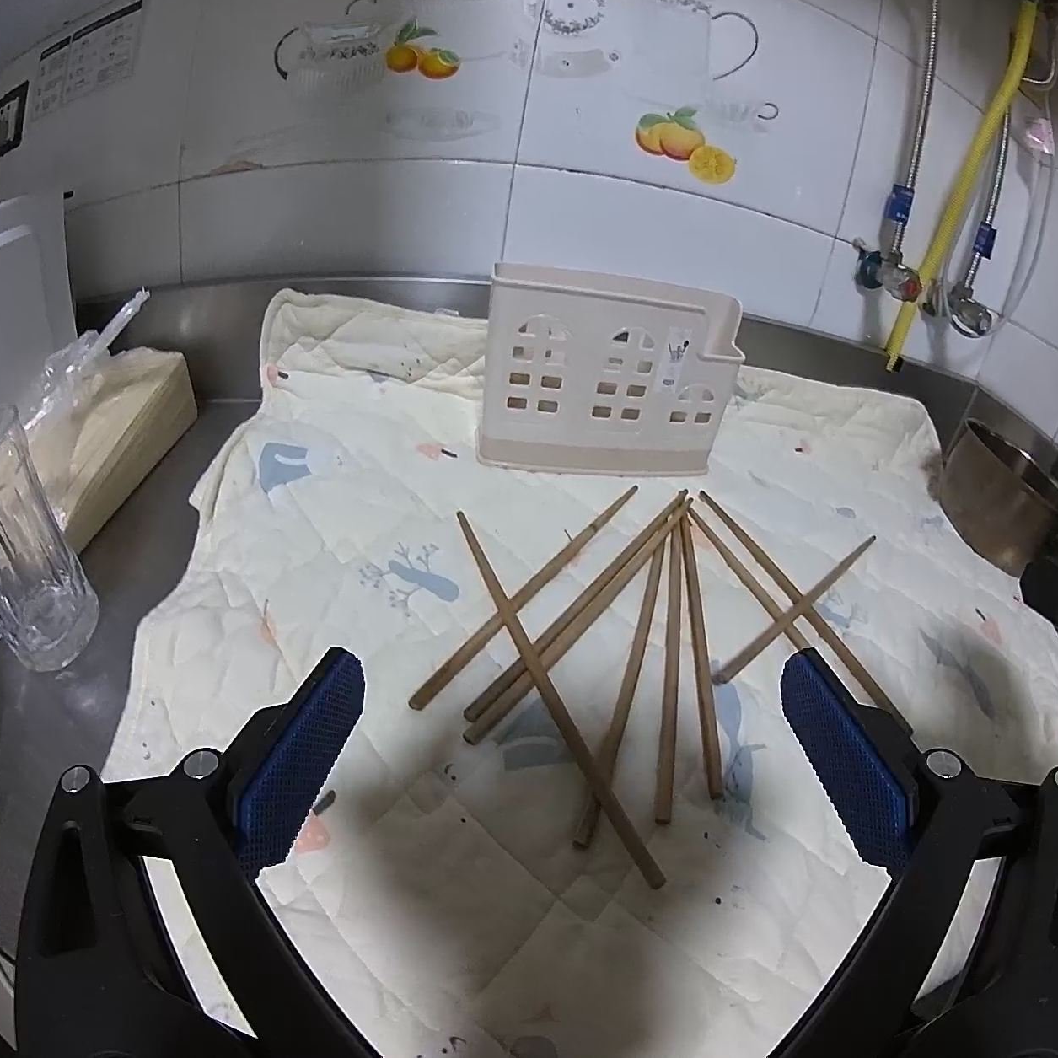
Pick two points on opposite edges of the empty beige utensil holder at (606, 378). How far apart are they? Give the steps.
Real size ≈ 15.7 cm
Opposite edges: (601, 475), (622, 276)
Size in pixels = sqrt((622 - 601)^2 + (475 - 276)^2) = 200 px
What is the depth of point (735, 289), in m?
0.471
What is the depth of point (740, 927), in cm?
15.2
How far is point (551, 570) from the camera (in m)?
0.310
